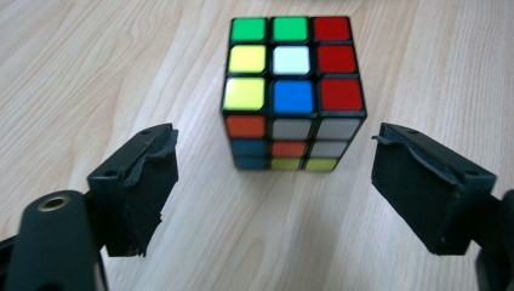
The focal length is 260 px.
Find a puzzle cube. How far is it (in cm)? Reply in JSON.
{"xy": [293, 91], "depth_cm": 10.2}
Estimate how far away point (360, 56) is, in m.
0.184
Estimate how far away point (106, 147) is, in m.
0.162
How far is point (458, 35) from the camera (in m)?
0.188
